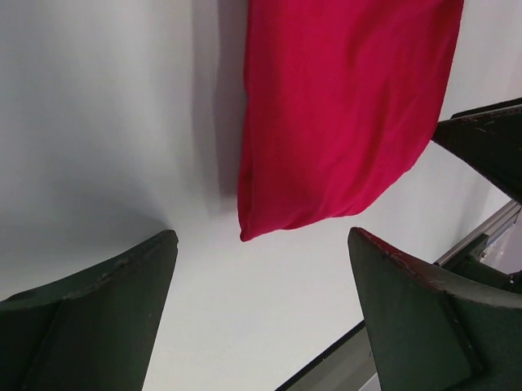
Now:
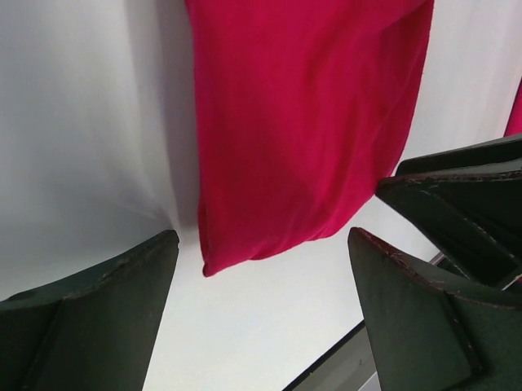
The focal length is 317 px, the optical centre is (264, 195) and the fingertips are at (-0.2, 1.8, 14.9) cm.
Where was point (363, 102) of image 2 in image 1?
[394, 85]
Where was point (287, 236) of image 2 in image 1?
[322, 206]
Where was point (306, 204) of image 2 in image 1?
[339, 178]
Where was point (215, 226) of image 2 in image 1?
[258, 189]
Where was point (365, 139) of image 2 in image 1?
[395, 122]
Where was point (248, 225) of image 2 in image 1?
[287, 192]
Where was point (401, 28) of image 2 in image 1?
[434, 13]
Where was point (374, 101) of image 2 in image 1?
[404, 86]
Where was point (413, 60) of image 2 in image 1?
[442, 47]
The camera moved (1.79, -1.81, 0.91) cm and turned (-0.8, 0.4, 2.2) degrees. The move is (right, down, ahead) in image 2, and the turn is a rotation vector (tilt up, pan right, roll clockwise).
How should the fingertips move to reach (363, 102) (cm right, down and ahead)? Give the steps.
In image 1: (394, 85)
Lens distortion: small
With the camera's turn undone = (394, 85) rotated by (0.8, -0.4, -2.2) degrees = (388, 75)
Parallax in y = 75 − 102 = -27 px
Pixels from centre = 75 − 195 = -120 px
Depth = (focal length × move down − pixels from centre × move ahead) ÷ parallax = (317 × (-1.81) − (-120) × 0.91) ÷ (-27) = (-573.77 − (-109.2)) ÷ (-27) = -464.57 ÷ (-27) = 17.2 cm
Right of the camera = (x − centre x) × depth ÷ focal length = (363 − 264) × 17.2 ÷ 317 = 5.4 cm
Down from the camera = (y − centre y) × depth ÷ focal length = (102 − 195) × 17.2 ÷ 317 = -5.0 cm
From the fingertips = (right, down, depth) − fingertips = (5.4, -5.0, 17.2) − (-0.2, 1.8, 14.9) = (5.6, -6.8, 2.3) cm
Between the fingers? no
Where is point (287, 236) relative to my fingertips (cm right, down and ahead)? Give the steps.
In image 1: (322, 206)
Lens distortion: small
With the camera's turn undone = (322, 206) rotated by (0.8, -0.4, -2.2) degrees = (320, 199)
Parallax in y = 199 − 236 = -37 px
Pixels from centre = 199 − 195 = 4 px
Depth = (focal length × move down − pixels from centre × move ahead) ÷ parallax = (317 × (-1.81) − 4 × 0.91) ÷ (-37) = (-573.77 − 3.64) ÷ (-37) = -577.41 ÷ (-37) = 15.6 cm
Right of the camera = (x − centre x) × depth ÷ focal length = (287 − 264) × 15.6 ÷ 317 = 1.1 cm
Down from the camera = (y − centre y) × depth ÷ focal length = (236 − 195) × 15.6 ÷ 317 = 2.0 cm
From the fingertips = (right, down, depth) − fingertips = (1.1, 2.0, 15.6) − (-0.2, 1.8, 14.9) = (1.3, 0.2, 0.7) cm
Between the fingers? yes
